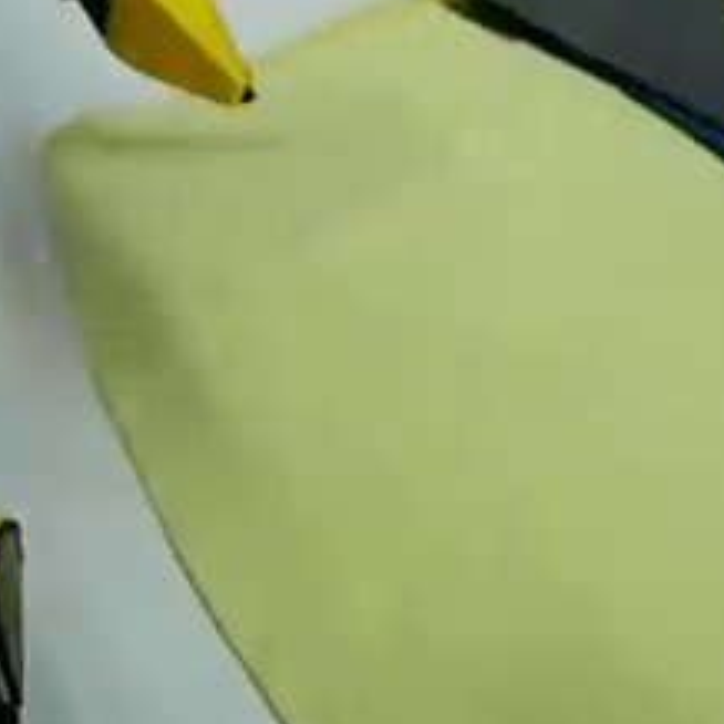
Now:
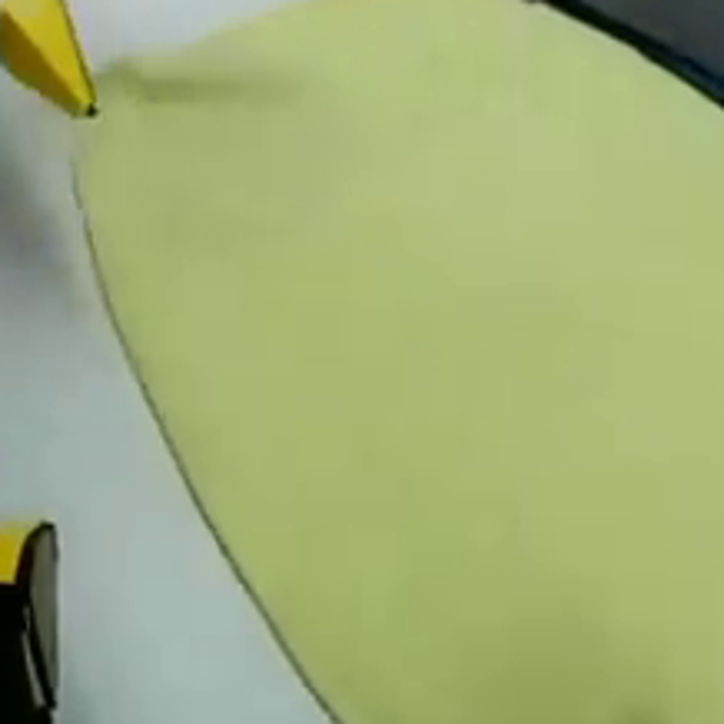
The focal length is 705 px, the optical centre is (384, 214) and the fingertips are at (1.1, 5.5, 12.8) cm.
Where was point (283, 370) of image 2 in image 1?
[261, 420]
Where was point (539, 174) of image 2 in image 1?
[517, 223]
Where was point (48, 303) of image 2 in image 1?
[32, 351]
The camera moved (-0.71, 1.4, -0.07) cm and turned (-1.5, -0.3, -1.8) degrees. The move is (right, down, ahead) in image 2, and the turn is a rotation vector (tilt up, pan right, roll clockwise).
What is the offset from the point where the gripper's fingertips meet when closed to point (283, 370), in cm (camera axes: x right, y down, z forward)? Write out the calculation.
In image 1: (261, 420)
Lens distortion: too large to triangulate
Depth by eye ≈ 20.2 cm
Right of the camera ≈ -3.0 cm
Down from the camera ≈ 4.6 cm
Offset = (right, down, depth) - fingertips = (-3.0, 4.6, 20.2) - (1.1, 5.5, 12.8) = (-4.1, -0.9, 7.4) cm
Would closing now pinch that exact spot? no
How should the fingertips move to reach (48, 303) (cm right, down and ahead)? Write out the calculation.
In image 1: (32, 351)
Lens distortion: too large to triangulate
Depth by eye ≈ 23.1 cm
Right of the camera ≈ -12.1 cm
Down from the camera ≈ 3.2 cm
Offset = (right, down, depth) - fingertips = (-12.1, 3.2, 23.1) - (1.1, 5.5, 12.8) = (-13.2, -2.3, 10.3) cm
Would closing now pinch that exact spot? no
